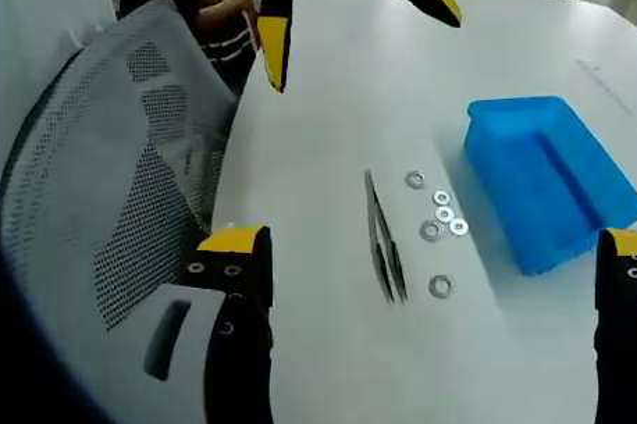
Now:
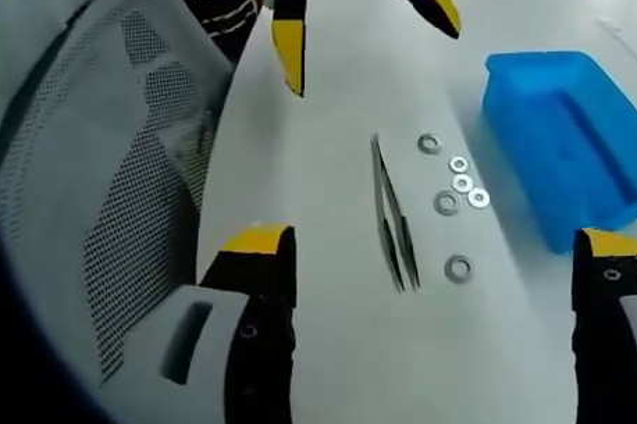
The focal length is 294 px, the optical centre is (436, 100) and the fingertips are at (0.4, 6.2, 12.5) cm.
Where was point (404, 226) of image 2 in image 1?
[394, 250]
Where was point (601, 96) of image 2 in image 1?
[573, 138]
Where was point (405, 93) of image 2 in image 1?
[394, 133]
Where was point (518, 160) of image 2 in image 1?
[494, 195]
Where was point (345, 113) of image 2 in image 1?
[340, 148]
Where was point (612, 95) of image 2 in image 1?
[584, 137]
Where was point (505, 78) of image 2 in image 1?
[485, 122]
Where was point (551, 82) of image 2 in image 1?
[528, 125]
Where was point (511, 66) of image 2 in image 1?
[491, 111]
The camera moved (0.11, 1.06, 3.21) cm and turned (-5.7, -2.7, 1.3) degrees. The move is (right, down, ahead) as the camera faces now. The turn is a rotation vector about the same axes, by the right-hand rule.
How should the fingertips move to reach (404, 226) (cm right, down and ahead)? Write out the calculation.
In image 1: (394, 250)
Lens distortion: too large to triangulate
Depth by eye: about 18.1 cm
Right of the camera: about -2.1 cm
Down from the camera: about 8.4 cm
Offset = (right, down, depth) - fingertips = (-2.1, 8.4, 18.1) - (0.4, 6.2, 12.5) = (-2.5, 2.2, 5.6) cm
Between the fingers? no
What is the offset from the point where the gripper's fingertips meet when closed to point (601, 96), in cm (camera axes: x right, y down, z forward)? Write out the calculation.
In image 1: (573, 138)
Lens distortion: too large to triangulate
Depth by eye: about 25.5 cm
Right of the camera: about 16.1 cm
Down from the camera: about -0.4 cm
Offset = (right, down, depth) - fingertips = (16.1, -0.4, 25.5) - (0.4, 6.2, 12.5) = (15.7, -6.6, 13.0) cm
Between the fingers? no
